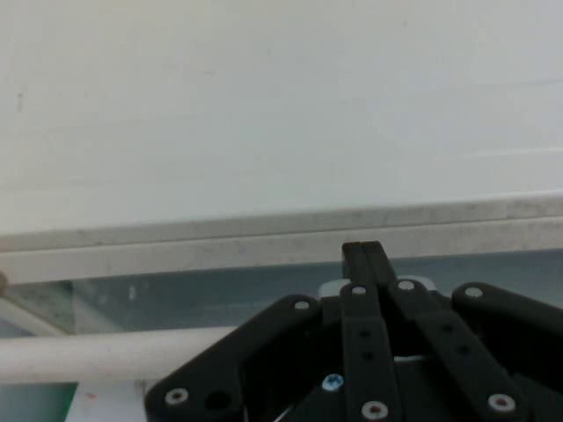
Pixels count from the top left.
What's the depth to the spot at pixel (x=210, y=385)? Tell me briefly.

Approximately 109 millimetres.

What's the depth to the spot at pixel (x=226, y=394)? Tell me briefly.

Approximately 108 millimetres.

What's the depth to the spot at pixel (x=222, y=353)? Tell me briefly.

Approximately 120 millimetres.

